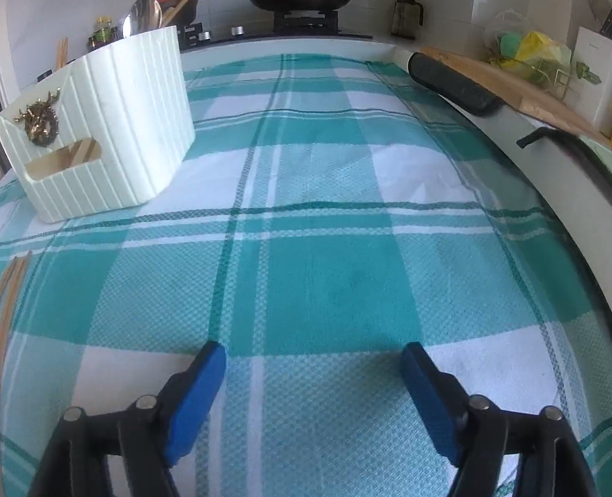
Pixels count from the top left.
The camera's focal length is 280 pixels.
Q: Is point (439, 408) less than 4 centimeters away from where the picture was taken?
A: no
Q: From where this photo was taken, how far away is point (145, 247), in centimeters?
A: 16.0 centimeters
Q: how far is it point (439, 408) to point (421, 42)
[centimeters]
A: 108.3 centimeters
